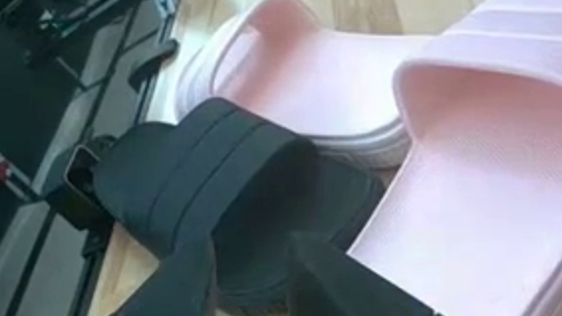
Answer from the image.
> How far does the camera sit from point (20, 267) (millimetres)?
2572 mm.
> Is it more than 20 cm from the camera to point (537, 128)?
Yes.
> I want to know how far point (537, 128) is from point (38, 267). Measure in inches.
99.0 in.
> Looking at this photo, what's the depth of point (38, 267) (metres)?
2.497 m.
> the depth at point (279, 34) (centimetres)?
42.8 cm.
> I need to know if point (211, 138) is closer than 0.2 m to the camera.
No.
